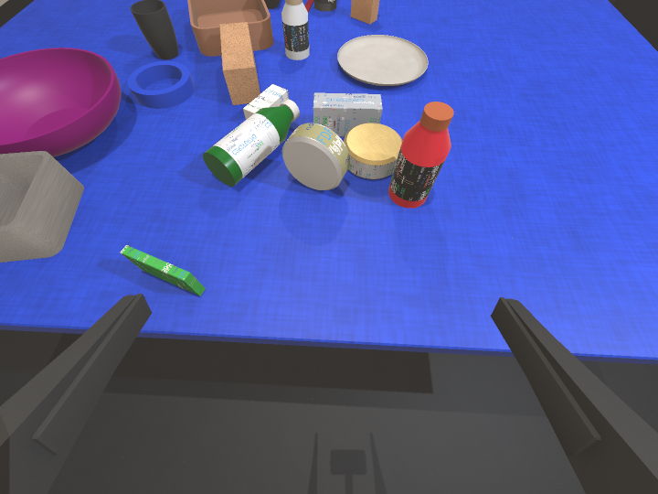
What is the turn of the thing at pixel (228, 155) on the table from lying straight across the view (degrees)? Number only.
56
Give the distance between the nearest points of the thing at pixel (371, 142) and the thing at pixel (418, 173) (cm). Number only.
1
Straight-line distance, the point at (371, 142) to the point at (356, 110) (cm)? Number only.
6
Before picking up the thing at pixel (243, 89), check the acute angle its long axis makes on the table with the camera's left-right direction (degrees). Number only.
78
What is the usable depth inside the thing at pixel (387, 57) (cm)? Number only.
1
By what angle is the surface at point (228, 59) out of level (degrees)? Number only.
0
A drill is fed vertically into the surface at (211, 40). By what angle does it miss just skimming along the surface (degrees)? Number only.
0
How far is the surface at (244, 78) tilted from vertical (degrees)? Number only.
0
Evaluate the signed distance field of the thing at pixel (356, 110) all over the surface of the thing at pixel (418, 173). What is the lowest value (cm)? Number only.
9
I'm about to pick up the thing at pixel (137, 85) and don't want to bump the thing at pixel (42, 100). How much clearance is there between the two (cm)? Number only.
2
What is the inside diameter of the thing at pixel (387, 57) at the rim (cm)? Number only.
17
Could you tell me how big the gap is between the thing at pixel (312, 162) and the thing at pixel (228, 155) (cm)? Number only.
3
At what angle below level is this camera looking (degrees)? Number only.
60
